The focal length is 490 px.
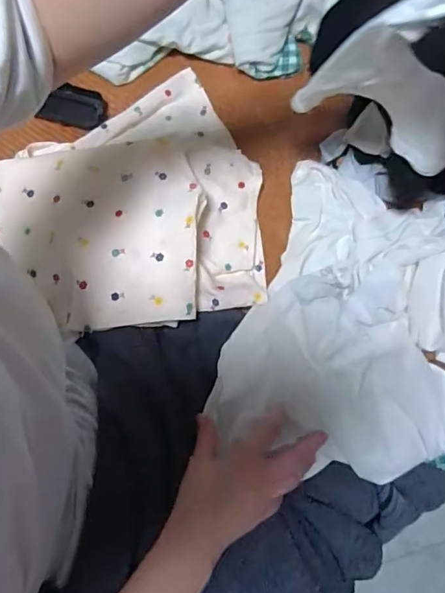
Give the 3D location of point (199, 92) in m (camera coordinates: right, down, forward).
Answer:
(-0.033, -0.291, 0.672)

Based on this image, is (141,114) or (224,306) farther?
(141,114)

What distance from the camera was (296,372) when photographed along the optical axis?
0.540 meters

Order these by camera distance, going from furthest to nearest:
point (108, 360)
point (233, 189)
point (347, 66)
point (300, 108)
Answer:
point (233, 189) → point (108, 360) → point (300, 108) → point (347, 66)

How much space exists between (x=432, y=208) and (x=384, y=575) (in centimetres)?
83.9

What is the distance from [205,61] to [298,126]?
16.3cm

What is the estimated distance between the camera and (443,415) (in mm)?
560

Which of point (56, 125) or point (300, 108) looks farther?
point (56, 125)

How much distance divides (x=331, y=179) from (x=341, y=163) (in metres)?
0.029

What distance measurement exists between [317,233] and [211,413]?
0.861 feet

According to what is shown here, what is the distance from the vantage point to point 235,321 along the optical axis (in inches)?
22.96

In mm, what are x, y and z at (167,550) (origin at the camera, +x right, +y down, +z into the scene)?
(-45, 208, 411)

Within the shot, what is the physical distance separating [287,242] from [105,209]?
0.234 metres

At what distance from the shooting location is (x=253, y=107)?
26.80 inches

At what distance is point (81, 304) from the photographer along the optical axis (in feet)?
1.826

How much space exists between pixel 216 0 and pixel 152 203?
356mm

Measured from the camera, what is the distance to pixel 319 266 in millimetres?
593

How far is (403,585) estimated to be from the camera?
1.052 metres

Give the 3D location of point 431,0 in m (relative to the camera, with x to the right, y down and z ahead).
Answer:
(0.136, -0.194, 0.309)

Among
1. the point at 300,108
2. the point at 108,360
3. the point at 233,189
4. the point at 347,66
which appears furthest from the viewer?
the point at 233,189

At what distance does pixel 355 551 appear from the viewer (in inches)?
23.67

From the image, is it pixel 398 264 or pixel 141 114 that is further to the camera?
pixel 141 114

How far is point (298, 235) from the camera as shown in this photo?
2.065 ft
